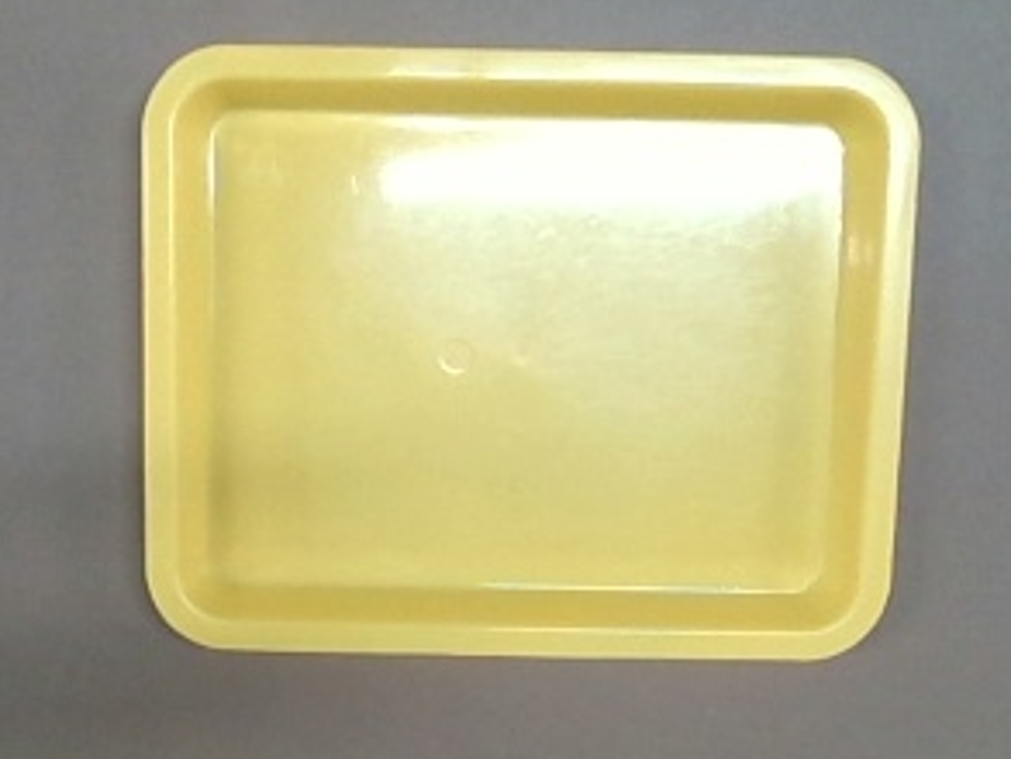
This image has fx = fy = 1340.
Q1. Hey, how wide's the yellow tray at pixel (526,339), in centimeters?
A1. 33.4

